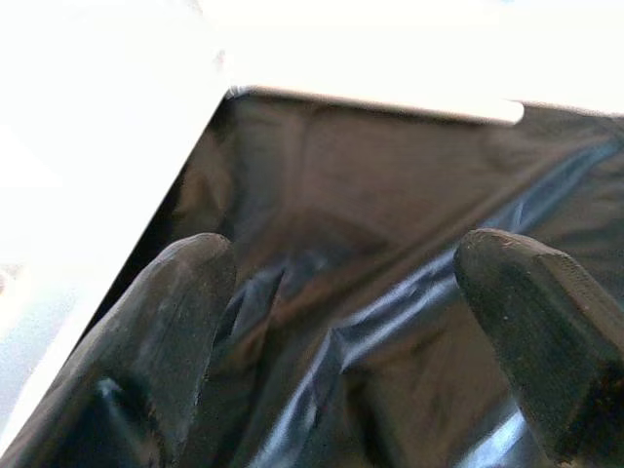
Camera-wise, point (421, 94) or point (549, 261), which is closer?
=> point (549, 261)
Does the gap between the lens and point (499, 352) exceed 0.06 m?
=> Yes.
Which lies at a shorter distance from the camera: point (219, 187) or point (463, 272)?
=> point (463, 272)
